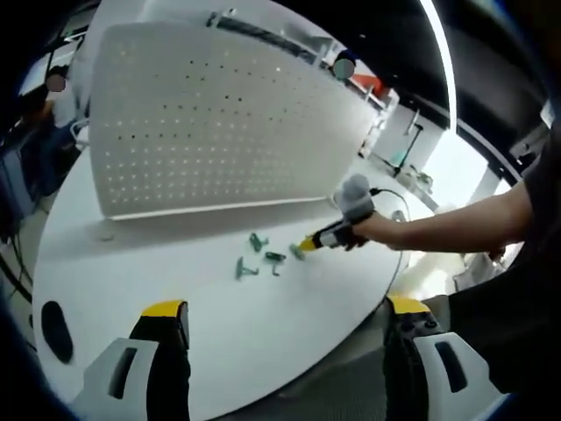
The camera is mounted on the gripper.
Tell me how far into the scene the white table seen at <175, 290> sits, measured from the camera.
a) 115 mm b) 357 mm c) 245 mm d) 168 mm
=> c
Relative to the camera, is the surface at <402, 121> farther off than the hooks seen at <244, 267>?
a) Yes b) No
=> a
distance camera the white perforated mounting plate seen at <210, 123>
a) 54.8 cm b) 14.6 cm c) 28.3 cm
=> c
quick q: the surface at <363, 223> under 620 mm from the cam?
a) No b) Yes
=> b
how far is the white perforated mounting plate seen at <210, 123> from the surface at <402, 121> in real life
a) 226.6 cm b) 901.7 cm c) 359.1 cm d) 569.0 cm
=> d
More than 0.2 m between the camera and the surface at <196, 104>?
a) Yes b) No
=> a
